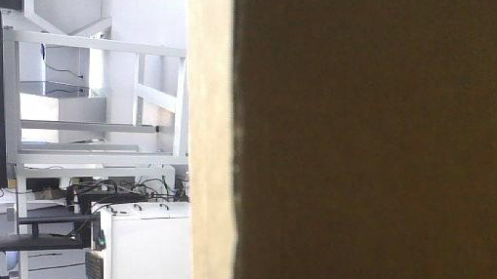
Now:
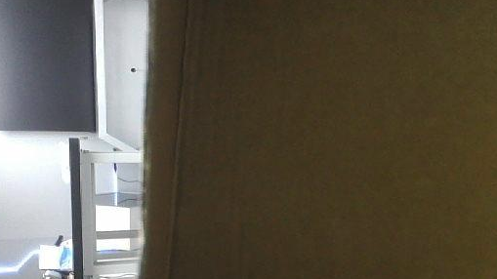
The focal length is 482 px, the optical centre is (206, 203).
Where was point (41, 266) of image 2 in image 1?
out of view
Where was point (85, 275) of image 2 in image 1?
[8, 163]
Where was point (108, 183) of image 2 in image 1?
[35, 71]
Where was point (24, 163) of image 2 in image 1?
out of view
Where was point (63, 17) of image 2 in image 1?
out of view
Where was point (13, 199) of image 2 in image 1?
out of view
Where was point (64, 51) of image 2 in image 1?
out of view
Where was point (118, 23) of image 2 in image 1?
out of view
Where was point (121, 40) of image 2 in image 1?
out of view
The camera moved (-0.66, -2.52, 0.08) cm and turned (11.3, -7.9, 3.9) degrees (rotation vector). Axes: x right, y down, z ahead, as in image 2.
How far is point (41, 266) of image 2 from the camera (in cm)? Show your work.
Match in image 1: out of view, so can't triangulate
Depth by eye ≈ 232.3 cm
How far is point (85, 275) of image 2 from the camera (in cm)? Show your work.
Match in image 1: (8, 163)
Lens distortion: small
With the camera's turn undone = (8, 163) rotated by (-11.3, 7.9, -3.9) degrees = (82, 269)
Shift in y = 269 − 275 = -6 px, too small to triangulate
Depth by eye ≈ 225.0 cm
